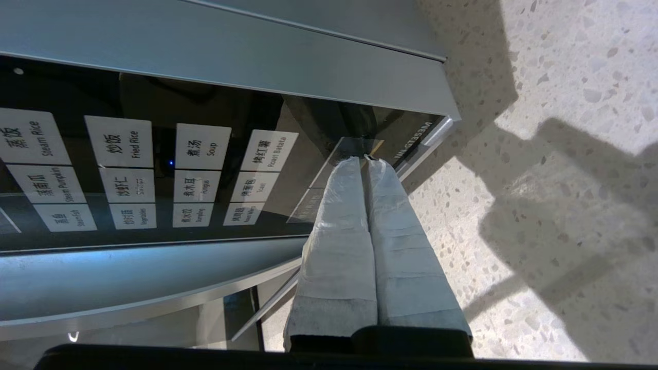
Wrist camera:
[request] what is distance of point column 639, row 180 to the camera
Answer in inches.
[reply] About 3.4 inches
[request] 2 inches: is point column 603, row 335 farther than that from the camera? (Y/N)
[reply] Y
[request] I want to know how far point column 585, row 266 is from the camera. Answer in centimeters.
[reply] About 9.9 centimeters
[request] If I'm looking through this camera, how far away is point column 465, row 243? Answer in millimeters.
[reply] About 138 millimeters
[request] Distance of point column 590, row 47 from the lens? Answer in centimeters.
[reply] About 9.6 centimeters
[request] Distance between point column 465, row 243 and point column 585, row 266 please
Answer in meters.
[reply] About 0.044 meters
